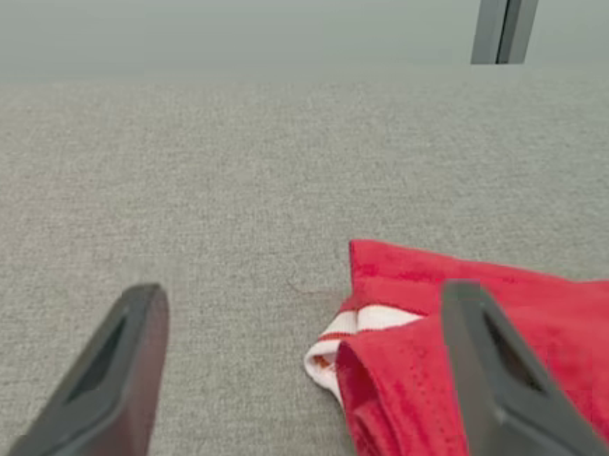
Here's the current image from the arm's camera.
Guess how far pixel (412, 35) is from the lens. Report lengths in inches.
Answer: The depth is 28.0 in.
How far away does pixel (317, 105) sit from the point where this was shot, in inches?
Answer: The camera is 14.9 in from pixel (317, 105).
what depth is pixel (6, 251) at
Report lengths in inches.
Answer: Estimated at 10.4 in.
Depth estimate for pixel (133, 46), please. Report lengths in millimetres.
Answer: Around 689 mm.
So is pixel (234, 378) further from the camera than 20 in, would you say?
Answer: No
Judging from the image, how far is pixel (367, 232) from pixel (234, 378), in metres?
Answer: About 0.087 m.
